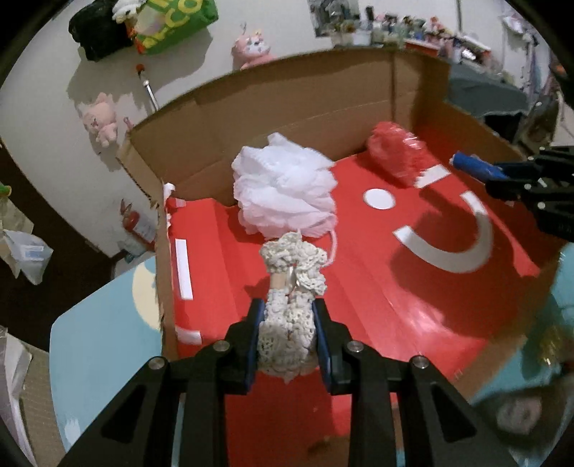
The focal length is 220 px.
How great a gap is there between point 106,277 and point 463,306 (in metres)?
1.711

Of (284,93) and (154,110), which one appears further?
(154,110)

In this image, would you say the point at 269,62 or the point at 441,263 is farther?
the point at 441,263

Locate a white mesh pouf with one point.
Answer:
[283, 190]

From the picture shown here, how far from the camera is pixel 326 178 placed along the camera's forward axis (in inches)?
7.05

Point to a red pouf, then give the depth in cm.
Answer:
(396, 156), 19.4 cm

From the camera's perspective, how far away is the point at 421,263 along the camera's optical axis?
0.537 feet

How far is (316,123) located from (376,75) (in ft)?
0.304

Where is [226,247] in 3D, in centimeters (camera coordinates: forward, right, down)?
(19.4, -5.6, -0.1)

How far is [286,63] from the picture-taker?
0.139m

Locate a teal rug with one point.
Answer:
(104,323)

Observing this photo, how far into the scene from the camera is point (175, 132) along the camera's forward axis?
0.152 m

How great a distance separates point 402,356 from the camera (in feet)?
0.426

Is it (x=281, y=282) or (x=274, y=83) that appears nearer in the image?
(x=281, y=282)

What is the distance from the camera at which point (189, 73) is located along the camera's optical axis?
661 millimetres

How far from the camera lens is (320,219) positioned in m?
0.185

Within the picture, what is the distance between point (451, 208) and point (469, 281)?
0.086m

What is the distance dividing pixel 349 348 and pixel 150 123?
209mm

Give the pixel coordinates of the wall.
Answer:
[53, 120]

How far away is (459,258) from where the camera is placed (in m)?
0.158

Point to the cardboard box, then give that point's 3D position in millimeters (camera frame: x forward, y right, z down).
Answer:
(412, 287), at (155, 101, 31)

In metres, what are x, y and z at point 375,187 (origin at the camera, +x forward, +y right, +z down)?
(0.217, 0.094, -0.066)
